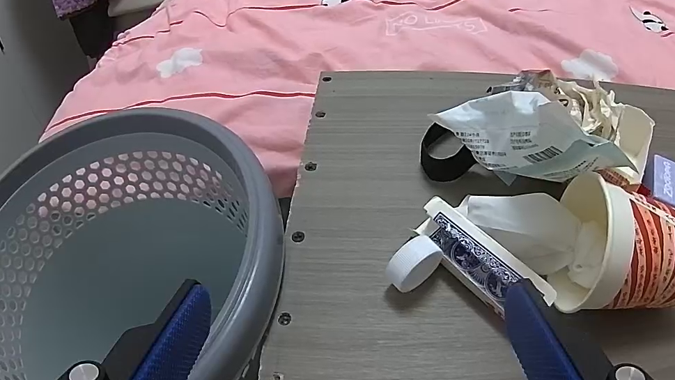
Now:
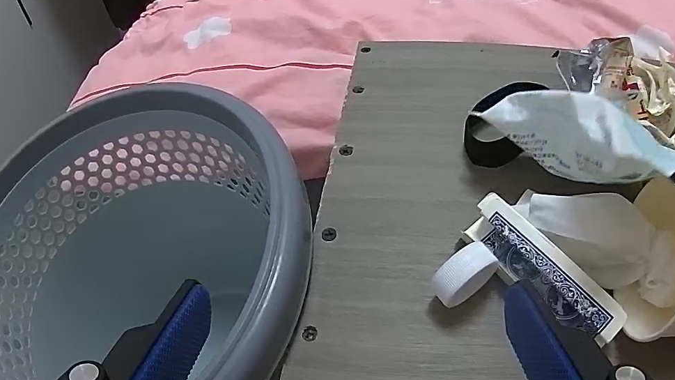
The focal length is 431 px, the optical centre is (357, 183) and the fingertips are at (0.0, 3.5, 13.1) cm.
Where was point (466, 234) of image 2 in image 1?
[416, 232]
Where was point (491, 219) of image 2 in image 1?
[435, 218]
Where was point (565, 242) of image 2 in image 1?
[501, 235]
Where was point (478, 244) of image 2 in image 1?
[425, 238]
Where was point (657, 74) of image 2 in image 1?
[590, 96]
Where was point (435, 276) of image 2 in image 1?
[388, 266]
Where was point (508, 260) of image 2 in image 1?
[453, 253]
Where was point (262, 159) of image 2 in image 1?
[239, 172]
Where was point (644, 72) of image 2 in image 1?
[578, 95]
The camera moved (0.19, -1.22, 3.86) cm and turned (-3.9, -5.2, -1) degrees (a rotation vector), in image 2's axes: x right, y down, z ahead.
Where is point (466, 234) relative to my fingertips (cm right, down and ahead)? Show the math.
Match in image 1: (416, 232)
Lens distortion: small
Without the rotation = (416, 232) rotated by (3.9, 5.2, 1) degrees = (455, 204)
Disparity in y = 204 − 234 = -30 px
Pixels from centre = 204 − 183 = 21 px
Depth = (focal length × move down − pixels from centre × move ahead) ÷ disparity = (431 × (-1.22) − 21 × 3.86) ÷ (-30) = (-525.82 − 81.06) ÷ (-30) = -606.88 ÷ (-30) = 20.2 cm
Right of the camera = (x − centre x) × depth ÷ focal length = (466 − 357) × 20.2 ÷ 431 = 5.1 cm
Down from the camera = (y − centre y) × depth ÷ focal length = (234 − 183) × 20.2 ÷ 431 = 2.4 cm
From the fingertips = (right, down, depth) − fingertips = (5.1, 2.4, 20.2) − (0.0, 3.5, 13.1) = (5.1, -1.1, 7.1) cm
Would the fingertips close on that exact spot? no
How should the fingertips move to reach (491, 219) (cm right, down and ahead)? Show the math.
Match in image 1: (435, 218)
Lens distortion: small
Without the rotation = (435, 218) rotated by (3.9, 5.2, 1) degrees = (475, 191)
Disparity in y = 191 − 219 = -28 px
Pixels from centre = 191 − 183 = 8 px
Depth = (focal length × move down − pixels from centre × move ahead) ÷ disparity = (431 × (-1.22) − 8 × 3.86) ÷ (-28) = (-525.82 − 30.88) ÷ (-28) = -556.7 ÷ (-28) = 19.9 cm
Right of the camera ≈ 6.4 cm
Down from the camera ≈ 1.7 cm
From the fingertips = (right, down, depth) − fingertips = (6.4, 1.7, 19.9) − (0.0, 3.5, 13.1) = (6.4, -1.8, 6.8) cm
Would the fingertips close on that exact spot? no
